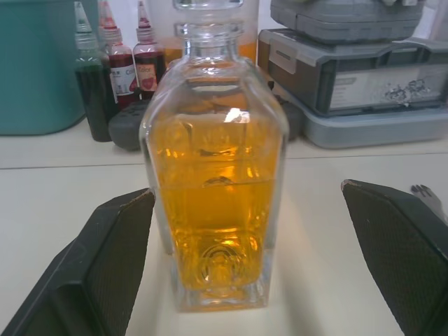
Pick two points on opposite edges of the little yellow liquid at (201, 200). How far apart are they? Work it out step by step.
Physical size: about 4.7 cm
Edges: (163, 202), (271, 199)
Size in the image = sqrt((271 - 163)^2 + (202 - 199)^2) = 108 px
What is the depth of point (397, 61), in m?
0.275
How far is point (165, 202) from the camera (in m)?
0.120
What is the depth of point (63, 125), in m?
0.346
